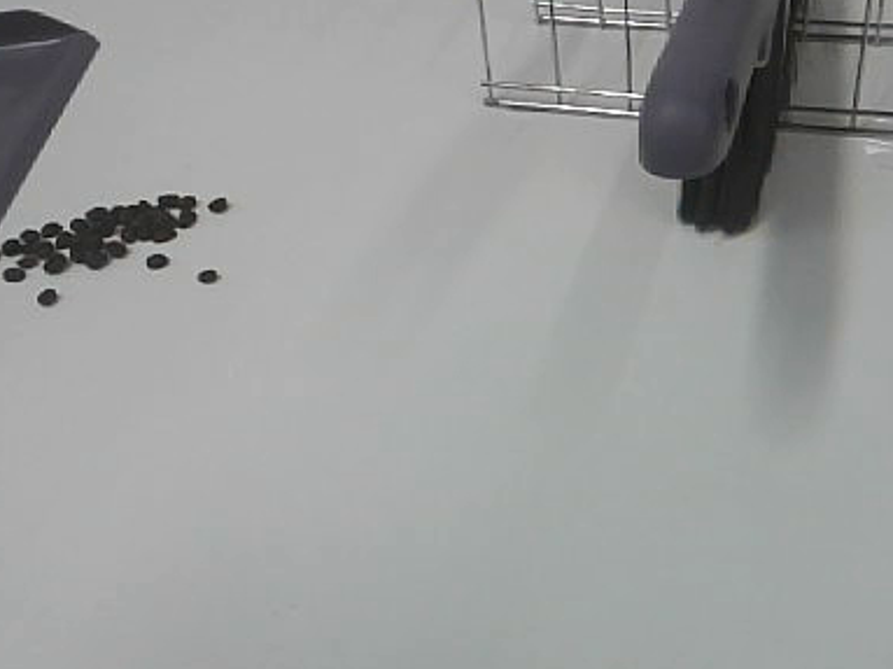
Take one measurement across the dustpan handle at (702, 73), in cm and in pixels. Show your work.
Actual span ~ 2.9 cm
Edges: (660, 56), (744, 91)
Span in the image = sqrt((744 - 660)**2 + (91 - 56)**2) = 91 px
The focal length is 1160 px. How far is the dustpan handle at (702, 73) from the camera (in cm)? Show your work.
Distance from the camera = focal length * actual span / span in the image = 1160 * 2.9 / 91 = 37.0 cm
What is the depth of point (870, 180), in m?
0.536
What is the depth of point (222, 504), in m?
0.441
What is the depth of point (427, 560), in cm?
41.8
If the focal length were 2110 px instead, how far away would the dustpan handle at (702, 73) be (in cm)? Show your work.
Distance from the camera = focal length * actual span / span in the image = 2110 * 2.9 / 91 = 67.2 cm
